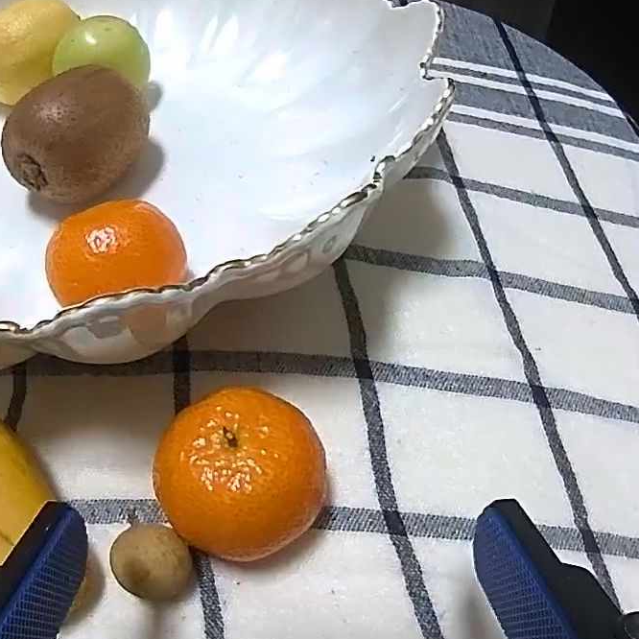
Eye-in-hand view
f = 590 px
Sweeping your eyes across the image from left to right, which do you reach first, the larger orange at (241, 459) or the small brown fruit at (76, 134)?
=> The small brown fruit
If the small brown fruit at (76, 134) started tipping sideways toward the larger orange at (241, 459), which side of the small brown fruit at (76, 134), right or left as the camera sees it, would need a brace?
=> Right
